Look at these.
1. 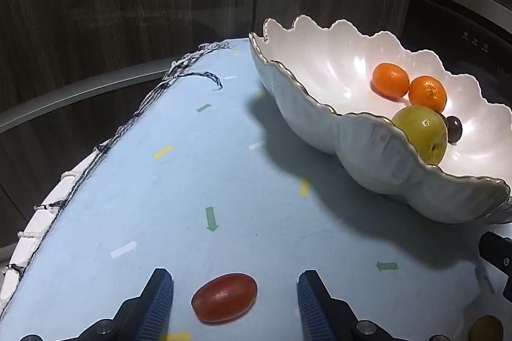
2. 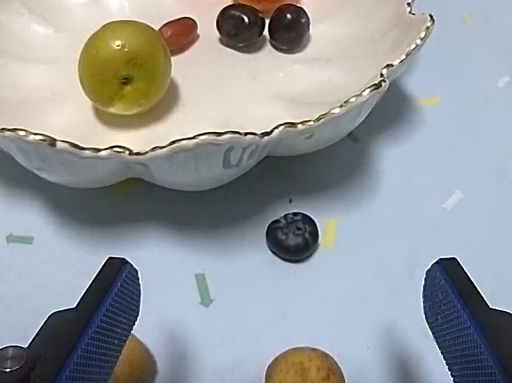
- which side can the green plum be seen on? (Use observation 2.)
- Left.
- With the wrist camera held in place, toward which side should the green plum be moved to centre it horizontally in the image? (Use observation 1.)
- Left.
